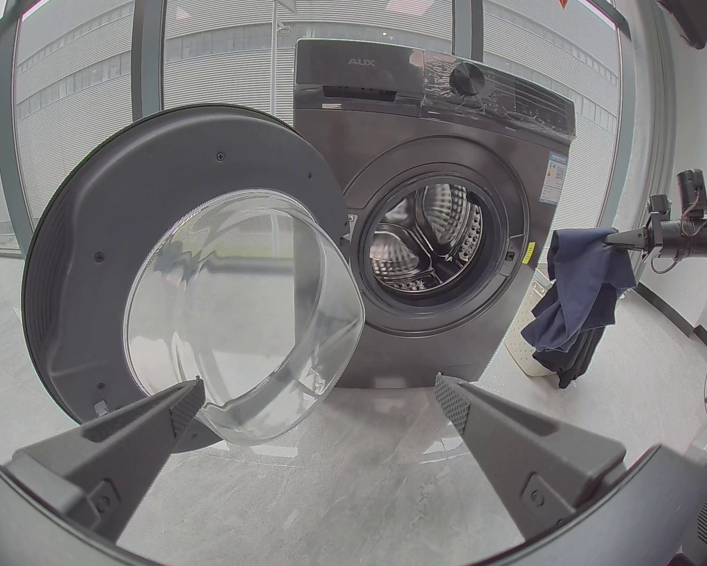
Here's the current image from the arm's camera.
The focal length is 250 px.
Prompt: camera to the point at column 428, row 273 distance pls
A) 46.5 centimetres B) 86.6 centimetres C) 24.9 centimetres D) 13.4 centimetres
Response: B) 86.6 centimetres

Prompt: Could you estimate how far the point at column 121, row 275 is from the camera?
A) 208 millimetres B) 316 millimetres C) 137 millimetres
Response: C) 137 millimetres

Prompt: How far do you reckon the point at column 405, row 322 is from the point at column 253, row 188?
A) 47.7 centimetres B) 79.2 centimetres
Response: A) 47.7 centimetres

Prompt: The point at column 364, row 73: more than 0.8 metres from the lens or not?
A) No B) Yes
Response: A) No

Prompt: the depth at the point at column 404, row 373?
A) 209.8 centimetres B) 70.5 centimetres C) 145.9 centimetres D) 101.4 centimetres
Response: B) 70.5 centimetres

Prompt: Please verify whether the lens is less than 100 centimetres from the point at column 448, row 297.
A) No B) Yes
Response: B) Yes

